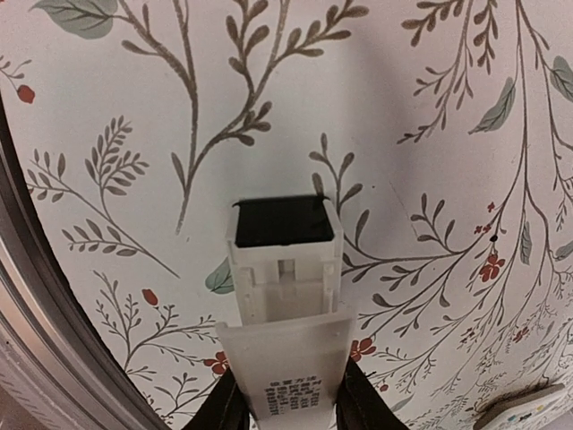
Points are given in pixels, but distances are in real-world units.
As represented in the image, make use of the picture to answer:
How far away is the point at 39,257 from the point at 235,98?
0.110 metres

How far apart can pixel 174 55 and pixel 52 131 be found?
0.158ft

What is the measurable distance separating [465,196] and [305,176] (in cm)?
6.0

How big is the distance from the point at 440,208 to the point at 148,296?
11.4 centimetres

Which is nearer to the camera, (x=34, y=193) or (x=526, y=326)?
(x=34, y=193)

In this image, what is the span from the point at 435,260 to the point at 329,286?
5.3cm

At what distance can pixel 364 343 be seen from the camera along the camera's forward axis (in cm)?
13.0

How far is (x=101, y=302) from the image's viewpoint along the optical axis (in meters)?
0.108

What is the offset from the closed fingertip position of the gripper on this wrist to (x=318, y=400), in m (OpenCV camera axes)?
(0.008, 0.003, -0.016)

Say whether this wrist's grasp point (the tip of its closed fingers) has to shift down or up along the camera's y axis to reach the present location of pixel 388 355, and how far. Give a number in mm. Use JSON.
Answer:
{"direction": "down", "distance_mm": 19}

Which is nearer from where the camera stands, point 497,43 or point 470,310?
point 497,43

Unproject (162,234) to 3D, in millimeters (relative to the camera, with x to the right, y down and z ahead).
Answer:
(-42, 7, 96)

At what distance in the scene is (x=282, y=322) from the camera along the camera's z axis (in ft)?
0.204

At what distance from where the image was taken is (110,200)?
8.9 cm

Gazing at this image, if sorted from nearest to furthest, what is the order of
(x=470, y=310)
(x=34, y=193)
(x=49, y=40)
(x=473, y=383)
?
(x=49, y=40) < (x=34, y=193) < (x=470, y=310) < (x=473, y=383)

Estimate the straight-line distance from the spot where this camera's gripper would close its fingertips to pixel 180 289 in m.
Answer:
0.050

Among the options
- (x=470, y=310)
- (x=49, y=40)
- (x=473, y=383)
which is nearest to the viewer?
(x=49, y=40)

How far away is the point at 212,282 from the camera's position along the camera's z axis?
0.349 ft

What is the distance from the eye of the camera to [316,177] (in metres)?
0.091

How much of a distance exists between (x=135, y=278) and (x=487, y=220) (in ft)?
0.455

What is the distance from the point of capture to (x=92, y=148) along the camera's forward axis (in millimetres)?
81

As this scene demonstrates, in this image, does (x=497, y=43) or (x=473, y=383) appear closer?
(x=497, y=43)

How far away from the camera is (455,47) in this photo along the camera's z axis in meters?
0.075

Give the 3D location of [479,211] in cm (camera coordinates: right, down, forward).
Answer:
(7.4, 0.0, 10.2)

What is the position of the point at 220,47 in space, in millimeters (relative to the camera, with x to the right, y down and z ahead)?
(-18, -44, 72)

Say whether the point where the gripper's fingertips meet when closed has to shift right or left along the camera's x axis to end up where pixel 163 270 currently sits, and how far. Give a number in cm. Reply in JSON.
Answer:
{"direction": "left", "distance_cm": 4.6}

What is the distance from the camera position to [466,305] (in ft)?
0.413
